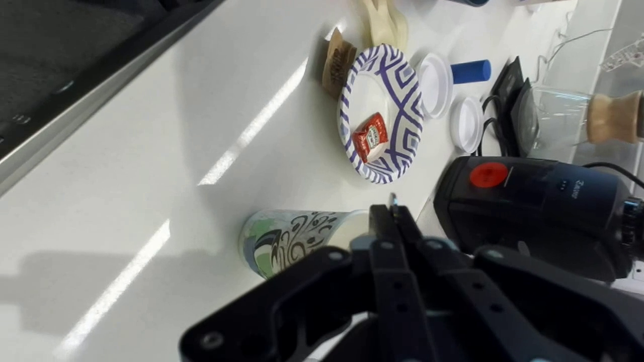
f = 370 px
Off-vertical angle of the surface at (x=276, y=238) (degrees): 7 degrees
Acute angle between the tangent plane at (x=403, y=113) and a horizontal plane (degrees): 63 degrees
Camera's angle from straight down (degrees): 44 degrees
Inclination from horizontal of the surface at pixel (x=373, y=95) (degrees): 2 degrees
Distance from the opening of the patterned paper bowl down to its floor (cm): 3.6 cm
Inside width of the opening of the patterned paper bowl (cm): 13.7 cm
